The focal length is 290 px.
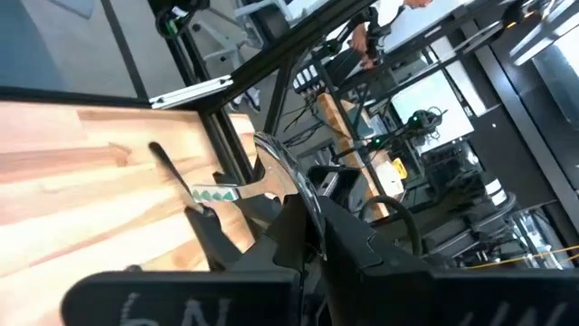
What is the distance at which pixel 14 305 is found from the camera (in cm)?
26.6

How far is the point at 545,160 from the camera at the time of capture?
10.828 ft

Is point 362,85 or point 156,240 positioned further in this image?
point 362,85

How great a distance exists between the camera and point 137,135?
46.2 cm

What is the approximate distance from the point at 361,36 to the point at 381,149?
2.078ft

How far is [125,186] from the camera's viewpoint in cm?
40.6

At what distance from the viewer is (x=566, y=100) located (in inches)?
120.68

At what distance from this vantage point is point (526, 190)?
3429mm

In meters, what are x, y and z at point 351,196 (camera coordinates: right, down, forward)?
(0.047, 0.027, 0.219)

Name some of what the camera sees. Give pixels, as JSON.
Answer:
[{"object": "shiny silver spoon", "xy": [275, 163]}]

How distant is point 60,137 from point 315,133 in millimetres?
1410

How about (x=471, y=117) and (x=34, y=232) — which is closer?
(x=34, y=232)

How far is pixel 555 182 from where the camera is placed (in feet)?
10.84

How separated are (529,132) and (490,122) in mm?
405

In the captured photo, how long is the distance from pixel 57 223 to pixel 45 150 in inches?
3.51

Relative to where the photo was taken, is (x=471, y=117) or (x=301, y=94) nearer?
(x=301, y=94)

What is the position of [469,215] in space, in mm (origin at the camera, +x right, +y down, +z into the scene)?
(214, 66, 344)

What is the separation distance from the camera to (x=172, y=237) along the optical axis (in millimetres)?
432
